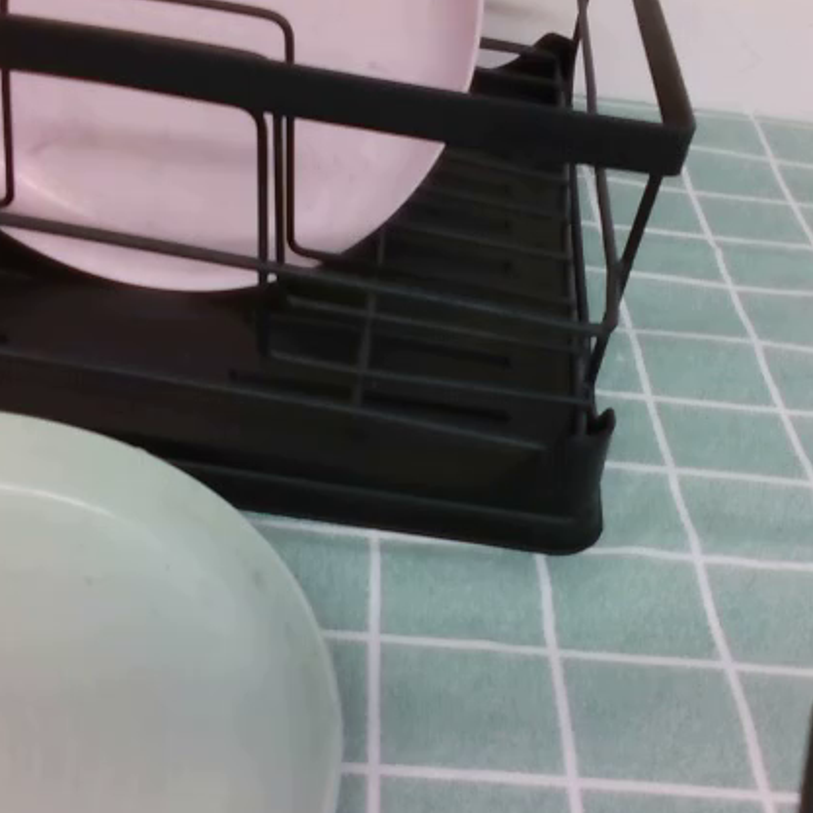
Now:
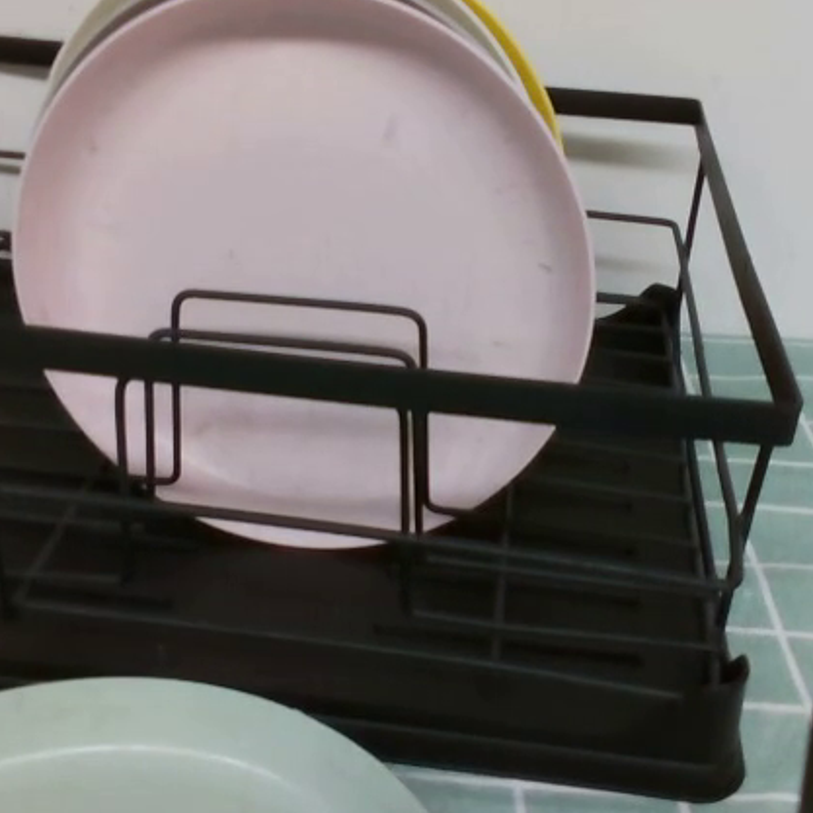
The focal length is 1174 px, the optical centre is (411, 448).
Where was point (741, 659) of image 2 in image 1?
[608, 413]
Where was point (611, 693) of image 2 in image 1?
[475, 446]
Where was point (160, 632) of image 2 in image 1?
out of view
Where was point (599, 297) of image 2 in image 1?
[489, 36]
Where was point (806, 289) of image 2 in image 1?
[705, 51]
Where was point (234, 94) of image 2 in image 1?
out of view
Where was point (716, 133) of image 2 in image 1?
out of view
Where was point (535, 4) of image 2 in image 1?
out of view
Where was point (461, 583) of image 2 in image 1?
[325, 333]
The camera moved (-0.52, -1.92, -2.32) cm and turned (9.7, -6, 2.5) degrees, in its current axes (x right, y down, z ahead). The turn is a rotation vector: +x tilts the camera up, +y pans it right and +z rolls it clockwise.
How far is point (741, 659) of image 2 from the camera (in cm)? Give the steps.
In image 1: (608, 413)
Lens distortion: small
With the camera's turn undone = (608, 413) rotated by (-9.7, 6, -2.5) degrees = (742, 603)
Shift in y = 603 - 659 = -56 px
Pixels from centre = 603 - 448 = 155 px
Depth = (focal length * move down - pixels from centre * move ahead) / shift = (1174 * (-1.92) - 155 * (-2.32)) / (-56) = (-2254.08 - (-359.6)) / (-56) = -1894.48 / (-56) = 33.8 cm
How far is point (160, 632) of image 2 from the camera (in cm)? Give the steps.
In image 1: out of view, so can't triangulate
Estimated depth ~ 37.6 cm
